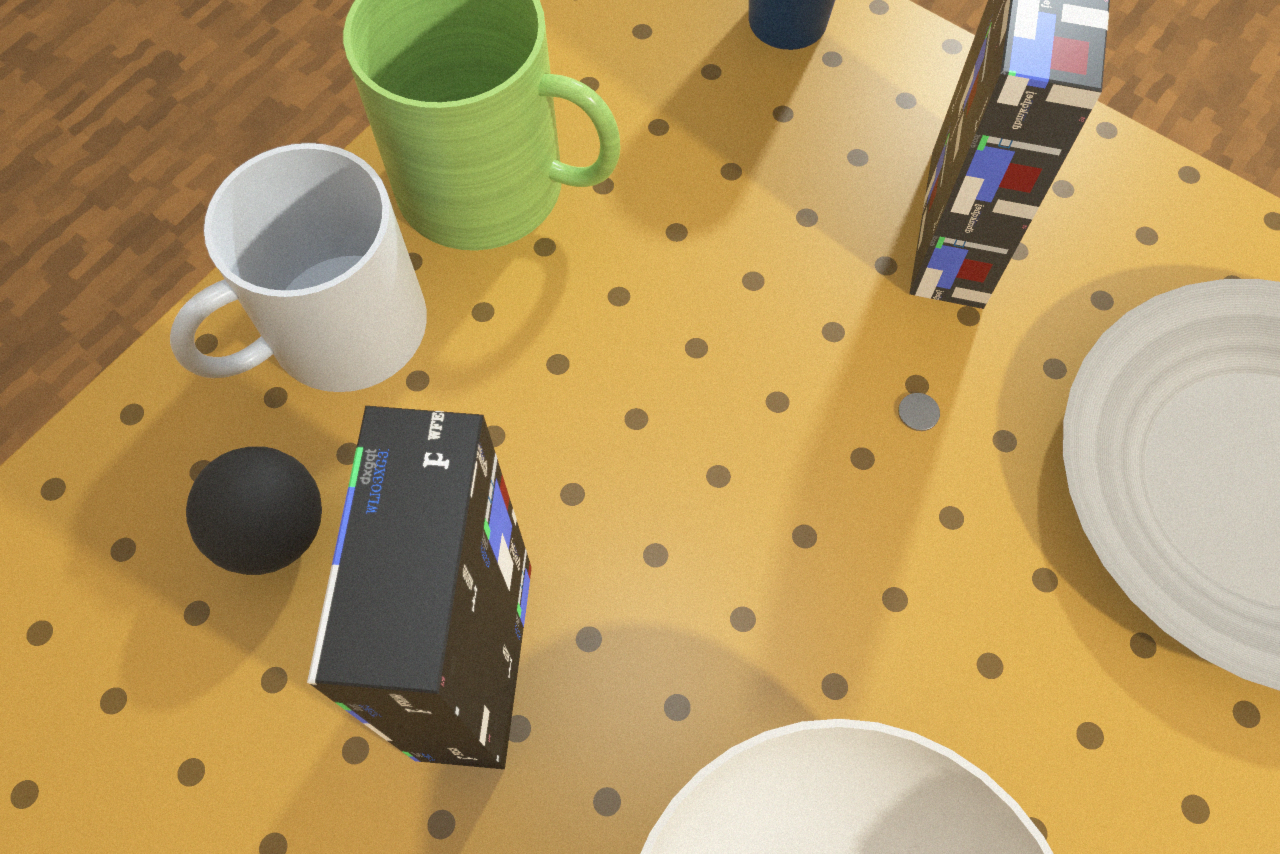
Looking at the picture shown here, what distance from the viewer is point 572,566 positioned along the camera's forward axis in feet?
1.674

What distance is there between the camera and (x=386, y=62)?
0.547 metres

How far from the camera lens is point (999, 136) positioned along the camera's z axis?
45.2 cm

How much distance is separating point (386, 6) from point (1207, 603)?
18.20 inches

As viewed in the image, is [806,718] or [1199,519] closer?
[806,718]

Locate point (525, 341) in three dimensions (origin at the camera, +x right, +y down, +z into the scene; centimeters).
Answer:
(-5.7, -4.3, 55.9)

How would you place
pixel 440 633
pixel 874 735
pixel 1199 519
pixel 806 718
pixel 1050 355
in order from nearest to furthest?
pixel 440 633, pixel 874 735, pixel 806 718, pixel 1199 519, pixel 1050 355

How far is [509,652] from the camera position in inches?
18.07

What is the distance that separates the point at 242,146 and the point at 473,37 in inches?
41.71

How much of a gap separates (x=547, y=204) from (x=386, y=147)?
0.092 m

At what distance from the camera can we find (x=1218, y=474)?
523mm

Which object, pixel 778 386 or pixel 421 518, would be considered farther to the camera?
pixel 778 386

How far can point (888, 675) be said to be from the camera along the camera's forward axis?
19.25 inches

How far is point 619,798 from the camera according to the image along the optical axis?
1.536 ft

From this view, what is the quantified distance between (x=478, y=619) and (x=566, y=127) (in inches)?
12.98

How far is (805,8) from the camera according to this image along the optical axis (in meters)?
0.604

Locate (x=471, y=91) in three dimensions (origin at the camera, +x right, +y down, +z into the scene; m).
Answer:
(-0.090, -0.180, 0.598)

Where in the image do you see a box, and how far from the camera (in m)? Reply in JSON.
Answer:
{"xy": [1006, 140], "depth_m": 0.453}
